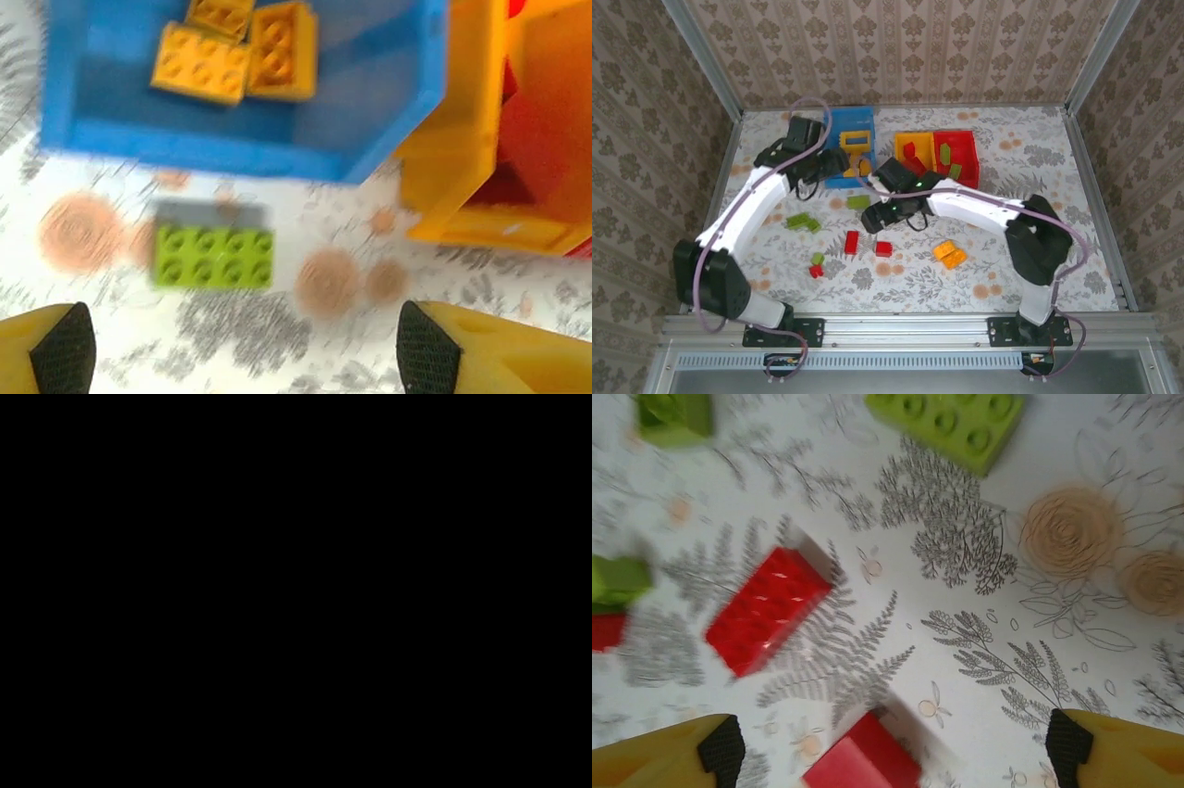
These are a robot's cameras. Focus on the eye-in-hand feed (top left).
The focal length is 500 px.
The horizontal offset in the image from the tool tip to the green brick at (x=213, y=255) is 1.4 cm to the left.
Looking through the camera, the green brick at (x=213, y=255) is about 26.0 cm away.
